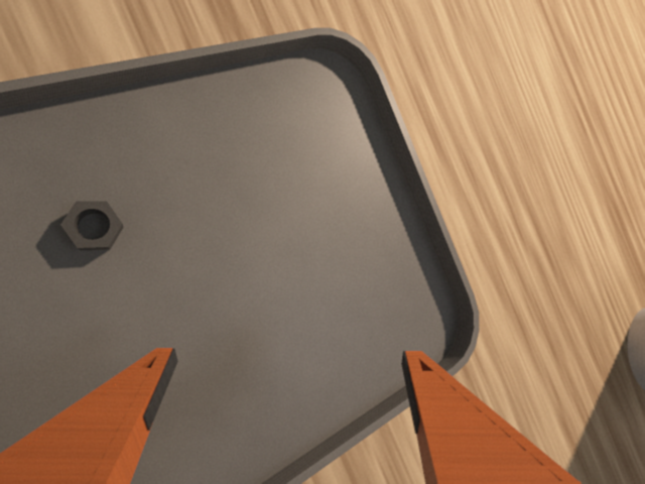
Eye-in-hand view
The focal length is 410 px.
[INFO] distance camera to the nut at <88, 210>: 14.1 cm
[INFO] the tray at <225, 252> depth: 16.4 cm
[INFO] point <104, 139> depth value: 15.2 cm
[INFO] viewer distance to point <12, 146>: 14.0 cm
